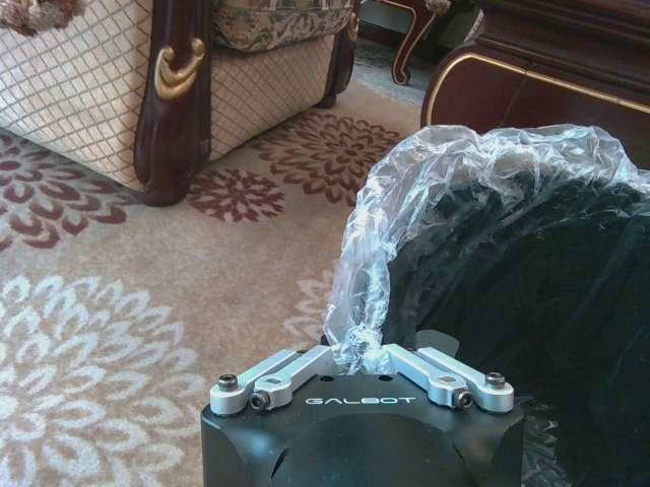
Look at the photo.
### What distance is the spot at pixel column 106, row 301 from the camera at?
approximately 24.3 inches

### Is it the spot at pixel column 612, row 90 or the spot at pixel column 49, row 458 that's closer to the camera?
the spot at pixel column 49, row 458

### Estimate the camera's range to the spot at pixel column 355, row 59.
approximately 82.4 inches

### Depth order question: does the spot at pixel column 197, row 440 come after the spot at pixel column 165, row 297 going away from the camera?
no

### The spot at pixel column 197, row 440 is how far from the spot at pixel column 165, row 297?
approximately 9.7 inches

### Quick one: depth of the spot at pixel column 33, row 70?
approximately 27.5 inches

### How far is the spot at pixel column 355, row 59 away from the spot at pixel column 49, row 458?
approximately 83.1 inches

